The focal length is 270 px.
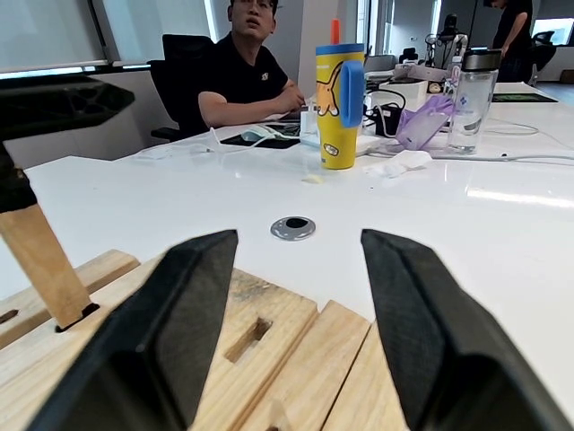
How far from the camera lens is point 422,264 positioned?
0.068 m

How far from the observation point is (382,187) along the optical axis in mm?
446

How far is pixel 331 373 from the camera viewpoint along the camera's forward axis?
0.524 feet

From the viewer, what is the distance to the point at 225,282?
0.088 metres

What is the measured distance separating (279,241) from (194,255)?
253 millimetres

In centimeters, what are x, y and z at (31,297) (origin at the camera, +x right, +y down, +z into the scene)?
(-21.4, 5.7, 22.3)

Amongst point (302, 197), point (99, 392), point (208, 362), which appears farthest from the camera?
point (302, 197)

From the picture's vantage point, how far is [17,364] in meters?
0.174

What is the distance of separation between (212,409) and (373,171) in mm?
460

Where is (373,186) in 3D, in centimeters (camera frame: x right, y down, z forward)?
(13.7, -7.0, 45.2)

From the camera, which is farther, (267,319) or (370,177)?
(370,177)

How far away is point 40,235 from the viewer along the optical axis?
174 mm

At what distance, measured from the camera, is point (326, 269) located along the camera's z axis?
0.274m

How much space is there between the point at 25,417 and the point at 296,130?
2.682ft

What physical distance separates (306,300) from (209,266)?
14.2 cm

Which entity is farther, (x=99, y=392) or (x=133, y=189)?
(x=133, y=189)

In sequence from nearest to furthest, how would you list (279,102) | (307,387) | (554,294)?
(307,387) → (554,294) → (279,102)

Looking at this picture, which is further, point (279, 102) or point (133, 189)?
point (279, 102)

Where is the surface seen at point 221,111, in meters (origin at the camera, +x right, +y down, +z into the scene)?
(-0.258, -0.429, 1.004)

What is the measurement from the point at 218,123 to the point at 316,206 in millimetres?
769

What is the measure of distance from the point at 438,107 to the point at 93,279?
1.970 ft

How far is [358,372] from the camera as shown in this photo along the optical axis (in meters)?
0.160

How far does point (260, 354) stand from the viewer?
17.1 centimetres
